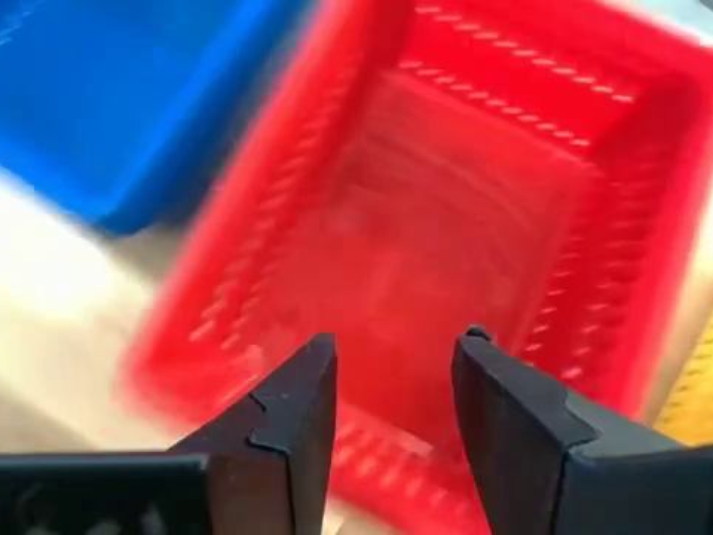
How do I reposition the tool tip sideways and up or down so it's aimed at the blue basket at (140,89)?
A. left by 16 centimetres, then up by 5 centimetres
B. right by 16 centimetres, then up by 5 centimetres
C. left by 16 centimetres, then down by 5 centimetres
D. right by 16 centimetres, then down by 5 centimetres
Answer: A
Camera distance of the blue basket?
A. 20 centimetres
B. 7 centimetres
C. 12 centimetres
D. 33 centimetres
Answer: D
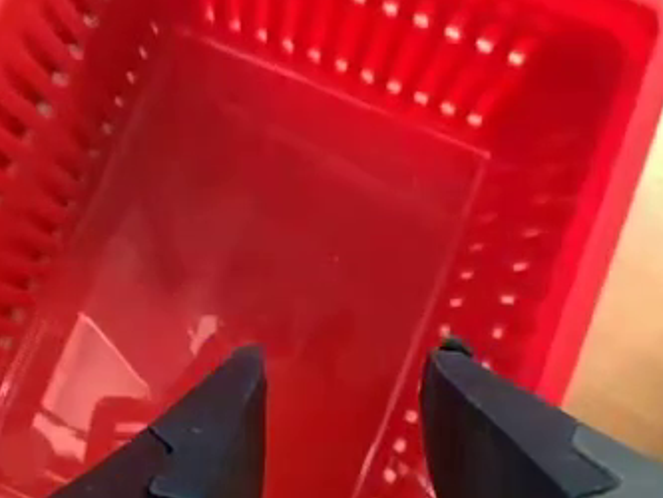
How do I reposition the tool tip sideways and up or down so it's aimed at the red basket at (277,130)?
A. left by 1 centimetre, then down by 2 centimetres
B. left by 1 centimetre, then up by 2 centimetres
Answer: B
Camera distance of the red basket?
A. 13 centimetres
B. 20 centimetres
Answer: B
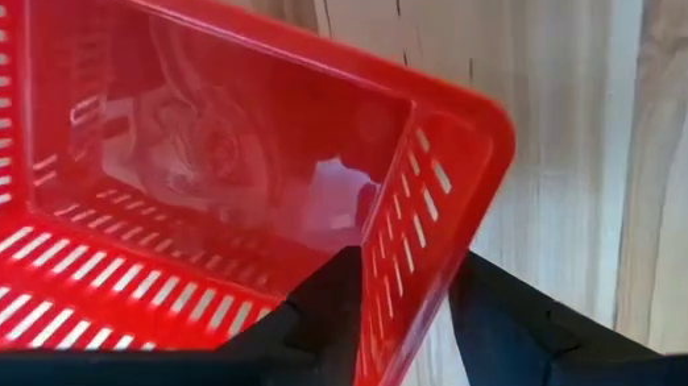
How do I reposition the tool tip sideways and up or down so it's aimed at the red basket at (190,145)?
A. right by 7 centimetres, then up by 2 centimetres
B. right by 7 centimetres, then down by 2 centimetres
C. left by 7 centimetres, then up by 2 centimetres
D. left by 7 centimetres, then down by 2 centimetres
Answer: C
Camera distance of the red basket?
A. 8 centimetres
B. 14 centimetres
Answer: B
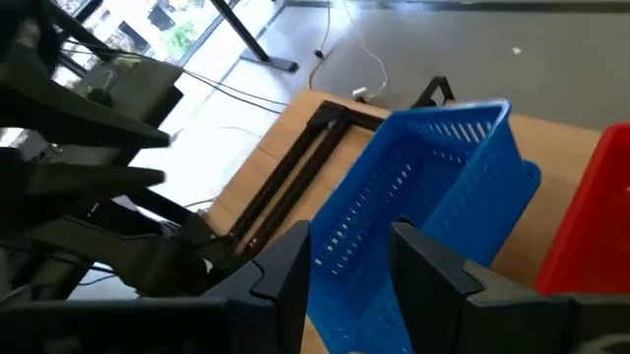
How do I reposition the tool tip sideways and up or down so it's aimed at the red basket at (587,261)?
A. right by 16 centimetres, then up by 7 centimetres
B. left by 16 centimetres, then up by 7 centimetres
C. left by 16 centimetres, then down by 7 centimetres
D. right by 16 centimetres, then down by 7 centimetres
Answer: D
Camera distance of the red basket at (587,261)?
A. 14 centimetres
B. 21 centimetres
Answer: B
